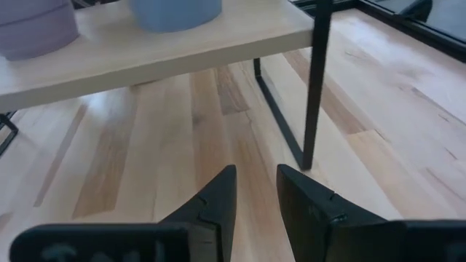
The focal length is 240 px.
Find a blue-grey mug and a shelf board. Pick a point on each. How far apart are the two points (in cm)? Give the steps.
Blue-grey mug: at (164, 15), depth ~ 17.3 cm
Shelf board: at (119, 57), depth ~ 16.3 cm
Difference in the image plane ~ 4.4 cm
Depth difference = 17.3 - 16.3 = 1.0 cm
Straight-line distance = sqrt(difference in the image plane**2 + depth difference**2) = sqrt(4.4**2 + 1.0**2) = 4.5 cm
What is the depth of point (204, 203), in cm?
6.9
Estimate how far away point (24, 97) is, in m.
0.15
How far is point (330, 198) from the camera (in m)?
0.07
